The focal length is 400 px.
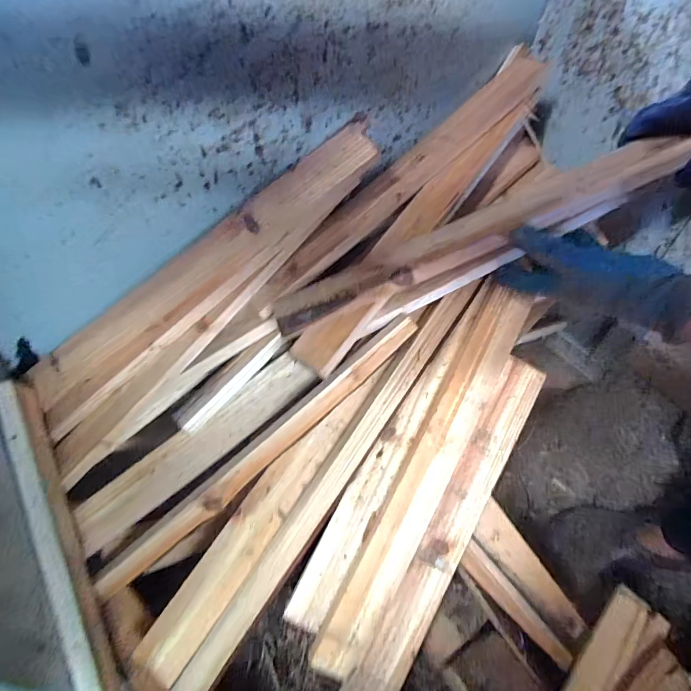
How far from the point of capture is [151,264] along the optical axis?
493 mm

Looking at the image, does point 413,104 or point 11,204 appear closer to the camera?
point 11,204

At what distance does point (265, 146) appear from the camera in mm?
472

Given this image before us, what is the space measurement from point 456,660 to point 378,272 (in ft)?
1.496

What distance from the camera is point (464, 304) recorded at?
467mm

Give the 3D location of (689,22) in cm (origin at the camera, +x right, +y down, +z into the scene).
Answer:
(37.0, -34.8, 43.4)

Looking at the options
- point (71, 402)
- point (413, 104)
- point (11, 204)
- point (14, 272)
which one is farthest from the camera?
point (413, 104)

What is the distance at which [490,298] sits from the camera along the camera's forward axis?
1.584ft

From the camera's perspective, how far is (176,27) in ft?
1.181

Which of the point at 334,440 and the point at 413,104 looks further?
the point at 413,104

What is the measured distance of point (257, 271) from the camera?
0.476m

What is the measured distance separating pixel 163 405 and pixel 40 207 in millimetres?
242

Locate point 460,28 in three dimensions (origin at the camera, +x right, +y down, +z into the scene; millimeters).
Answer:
(143, -396, 504)

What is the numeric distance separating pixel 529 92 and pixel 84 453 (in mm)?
704

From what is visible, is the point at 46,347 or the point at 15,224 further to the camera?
the point at 46,347

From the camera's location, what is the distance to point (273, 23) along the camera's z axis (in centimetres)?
39.8

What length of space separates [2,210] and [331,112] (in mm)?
357

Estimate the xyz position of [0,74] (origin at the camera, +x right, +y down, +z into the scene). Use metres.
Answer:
(-0.275, -0.216, 0.321)

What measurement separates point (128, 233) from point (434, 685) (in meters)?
0.622

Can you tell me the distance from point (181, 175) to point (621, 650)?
68.6 centimetres

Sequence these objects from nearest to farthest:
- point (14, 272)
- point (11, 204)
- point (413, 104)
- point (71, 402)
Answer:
1. point (11, 204)
2. point (14, 272)
3. point (71, 402)
4. point (413, 104)

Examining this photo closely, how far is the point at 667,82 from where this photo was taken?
1.532ft

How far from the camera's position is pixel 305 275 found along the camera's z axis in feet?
1.589
